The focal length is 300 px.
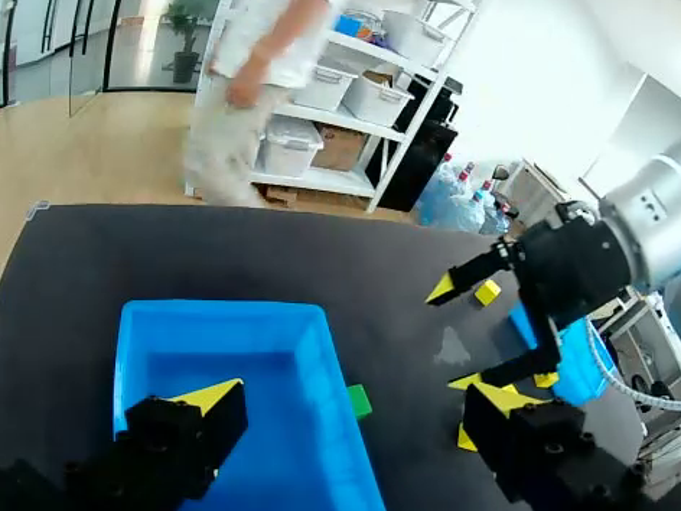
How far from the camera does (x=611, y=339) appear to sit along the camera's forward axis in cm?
175.3

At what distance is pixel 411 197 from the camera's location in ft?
6.545

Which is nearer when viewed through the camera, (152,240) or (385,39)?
(152,240)

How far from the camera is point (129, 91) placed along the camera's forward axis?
2.074 meters

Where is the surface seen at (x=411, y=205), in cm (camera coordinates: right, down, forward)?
(49.4, -35.1, 206.2)

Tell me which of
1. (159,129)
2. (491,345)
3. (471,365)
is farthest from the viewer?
(159,129)

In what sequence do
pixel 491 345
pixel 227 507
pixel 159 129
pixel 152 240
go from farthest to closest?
pixel 159 129 → pixel 491 345 → pixel 152 240 → pixel 227 507

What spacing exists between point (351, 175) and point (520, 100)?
175.8cm

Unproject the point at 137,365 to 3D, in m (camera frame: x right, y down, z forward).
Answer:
(-0.166, 0.086, 0.194)

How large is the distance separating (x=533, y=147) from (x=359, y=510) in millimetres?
3245

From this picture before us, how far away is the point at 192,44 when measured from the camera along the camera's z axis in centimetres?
200.0

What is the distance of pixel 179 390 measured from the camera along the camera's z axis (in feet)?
0.729

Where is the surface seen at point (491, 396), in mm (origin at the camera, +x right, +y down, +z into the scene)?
(50, 46, 84)

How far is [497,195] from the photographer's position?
6.780 ft

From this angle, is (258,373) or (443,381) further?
(443,381)

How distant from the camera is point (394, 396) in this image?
0.980 ft

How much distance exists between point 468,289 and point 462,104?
2330 mm

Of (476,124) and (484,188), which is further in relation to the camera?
(476,124)

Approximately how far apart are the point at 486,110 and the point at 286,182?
180.4cm

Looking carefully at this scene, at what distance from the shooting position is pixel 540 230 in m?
0.198

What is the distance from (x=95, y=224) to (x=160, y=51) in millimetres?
2803

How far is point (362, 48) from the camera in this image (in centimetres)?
114.5

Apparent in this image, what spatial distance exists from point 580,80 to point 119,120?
408.2cm
